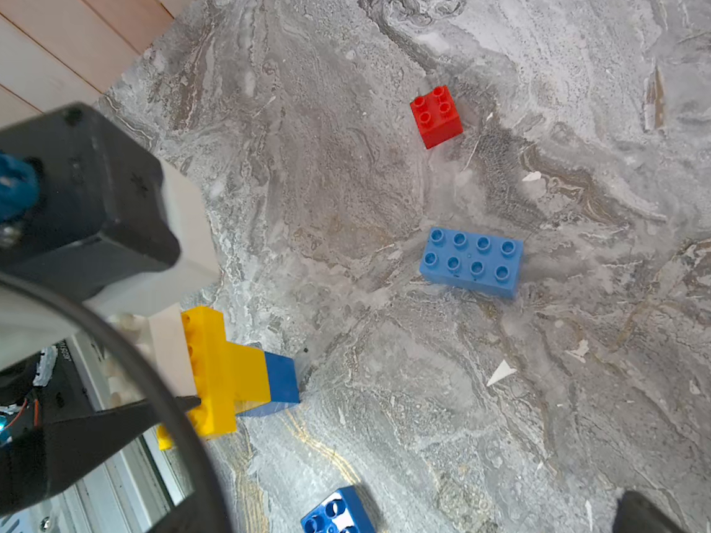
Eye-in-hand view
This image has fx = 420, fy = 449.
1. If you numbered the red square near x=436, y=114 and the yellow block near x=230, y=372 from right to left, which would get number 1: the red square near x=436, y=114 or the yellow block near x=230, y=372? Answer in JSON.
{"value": "the red square"}
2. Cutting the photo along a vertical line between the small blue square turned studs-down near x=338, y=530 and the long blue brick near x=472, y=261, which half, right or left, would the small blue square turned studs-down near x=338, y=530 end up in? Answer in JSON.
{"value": "left"}
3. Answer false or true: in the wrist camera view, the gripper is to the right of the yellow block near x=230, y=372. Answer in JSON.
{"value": "true"}
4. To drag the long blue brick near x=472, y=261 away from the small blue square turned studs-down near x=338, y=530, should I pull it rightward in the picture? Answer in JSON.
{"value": "yes"}
